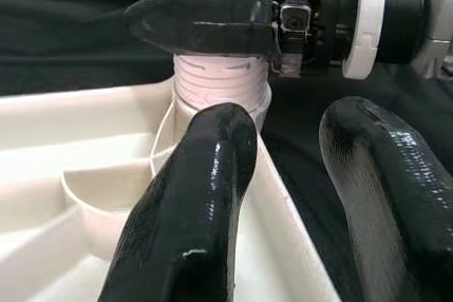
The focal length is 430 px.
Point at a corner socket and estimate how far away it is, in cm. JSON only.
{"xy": [218, 86], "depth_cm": 19.7}
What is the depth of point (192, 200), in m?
0.063
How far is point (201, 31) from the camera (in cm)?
17.4
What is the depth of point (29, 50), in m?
0.304
